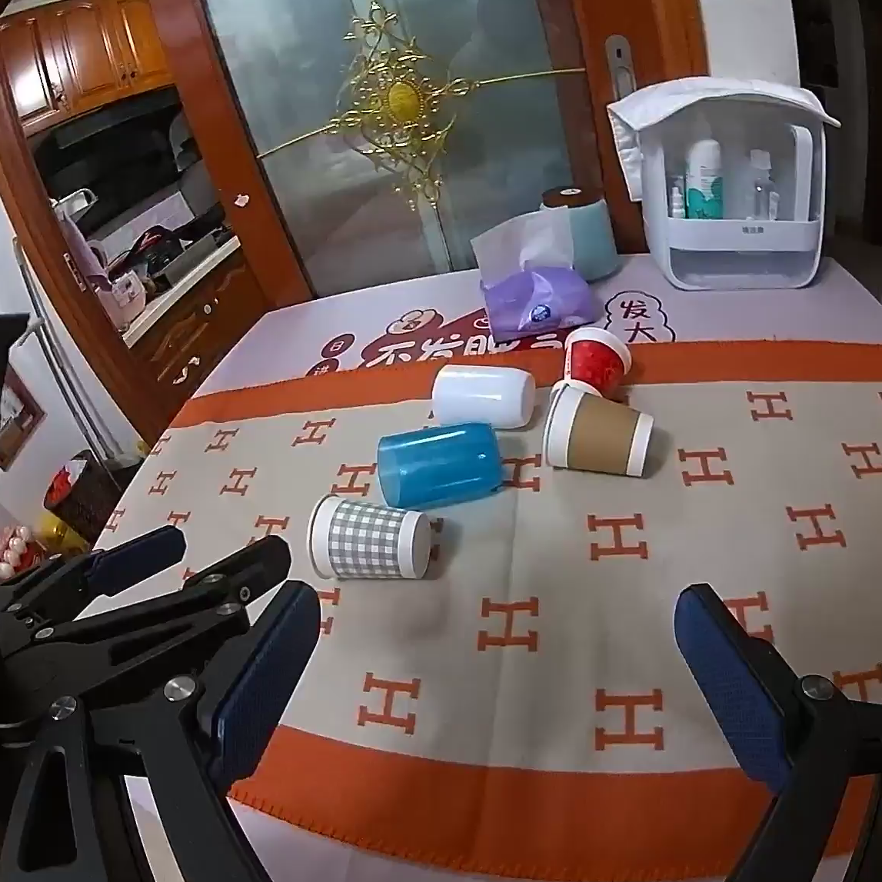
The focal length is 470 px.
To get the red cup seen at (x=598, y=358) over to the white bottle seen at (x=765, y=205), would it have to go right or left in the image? right
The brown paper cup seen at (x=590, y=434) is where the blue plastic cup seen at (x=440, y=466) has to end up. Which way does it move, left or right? right
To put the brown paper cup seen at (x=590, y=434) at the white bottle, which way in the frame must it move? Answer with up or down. up
